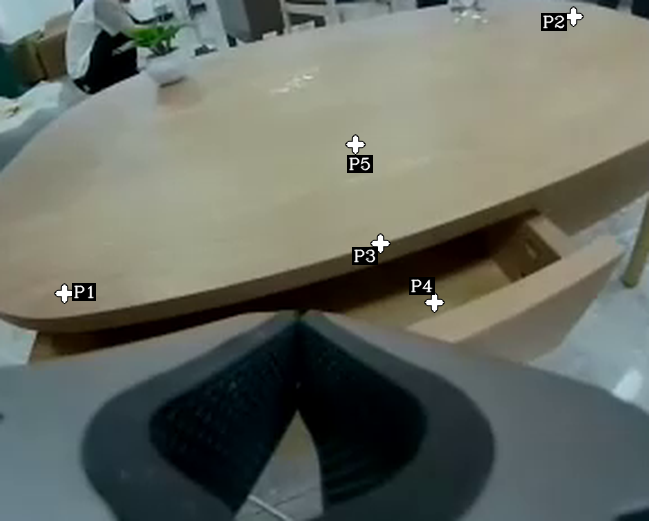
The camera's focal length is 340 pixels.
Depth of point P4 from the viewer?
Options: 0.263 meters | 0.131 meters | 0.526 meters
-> 0.263 meters
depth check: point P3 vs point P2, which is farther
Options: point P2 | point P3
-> point P2
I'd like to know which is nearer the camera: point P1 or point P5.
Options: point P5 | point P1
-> point P1
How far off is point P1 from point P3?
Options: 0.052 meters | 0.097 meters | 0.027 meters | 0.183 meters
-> 0.183 meters
